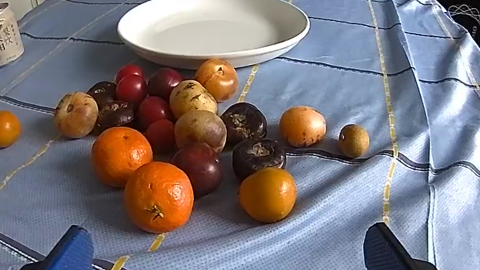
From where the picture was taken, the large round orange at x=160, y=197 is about 20 centimetres away.
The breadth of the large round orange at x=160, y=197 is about 4 centimetres.
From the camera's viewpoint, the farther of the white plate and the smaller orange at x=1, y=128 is the white plate.
